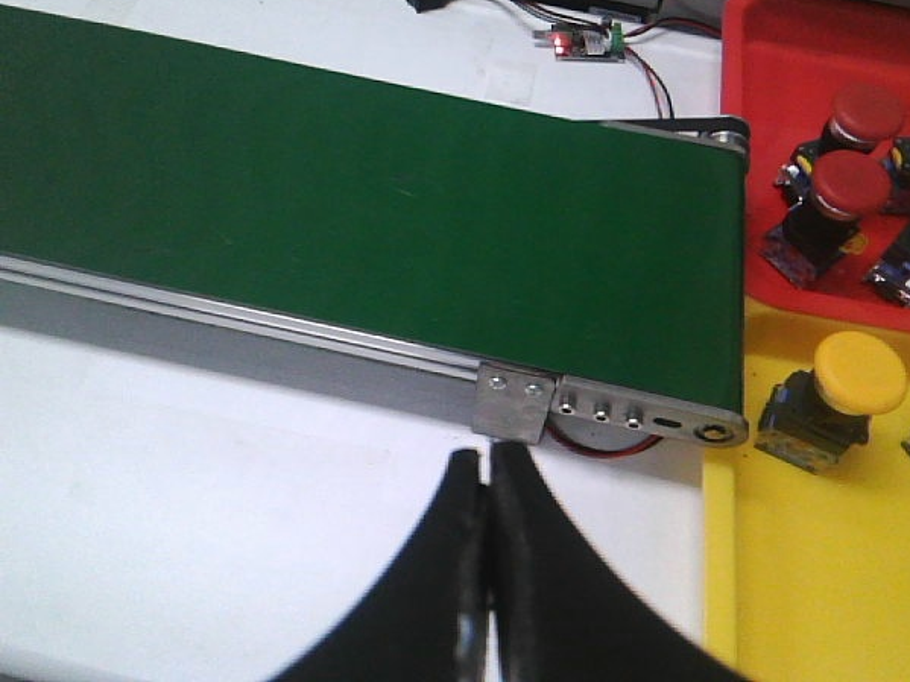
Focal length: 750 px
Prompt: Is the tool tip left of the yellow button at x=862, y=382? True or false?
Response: True

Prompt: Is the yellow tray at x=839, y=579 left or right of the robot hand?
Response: Right

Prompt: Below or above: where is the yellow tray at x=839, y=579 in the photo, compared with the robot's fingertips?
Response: Below

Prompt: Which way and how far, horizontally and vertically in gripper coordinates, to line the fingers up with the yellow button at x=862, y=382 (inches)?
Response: Right: 5.9 in and down: 2.7 in

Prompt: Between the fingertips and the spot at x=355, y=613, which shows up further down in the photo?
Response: The spot at x=355, y=613

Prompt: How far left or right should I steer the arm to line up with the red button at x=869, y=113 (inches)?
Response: Right: 7.7 in

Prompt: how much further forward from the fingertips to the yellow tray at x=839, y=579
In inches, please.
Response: 7.0 in

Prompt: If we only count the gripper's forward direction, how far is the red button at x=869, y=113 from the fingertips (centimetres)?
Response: 30.5 cm

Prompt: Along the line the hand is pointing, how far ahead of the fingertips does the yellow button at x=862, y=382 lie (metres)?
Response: 0.180 m

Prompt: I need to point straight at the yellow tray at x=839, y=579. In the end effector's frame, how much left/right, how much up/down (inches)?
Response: Right: 6.2 in and down: 6.5 in

